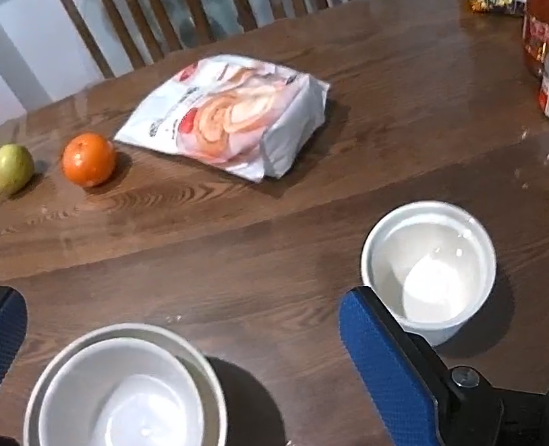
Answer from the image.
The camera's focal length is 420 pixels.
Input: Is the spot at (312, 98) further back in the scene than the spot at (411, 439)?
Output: Yes.
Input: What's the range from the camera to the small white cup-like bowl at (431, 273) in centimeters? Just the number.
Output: 28.5
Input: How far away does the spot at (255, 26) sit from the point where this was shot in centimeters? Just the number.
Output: 111.8
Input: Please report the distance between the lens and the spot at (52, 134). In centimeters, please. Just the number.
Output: 51.8
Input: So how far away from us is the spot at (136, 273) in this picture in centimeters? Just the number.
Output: 35.0
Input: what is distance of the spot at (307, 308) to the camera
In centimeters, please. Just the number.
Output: 30.2
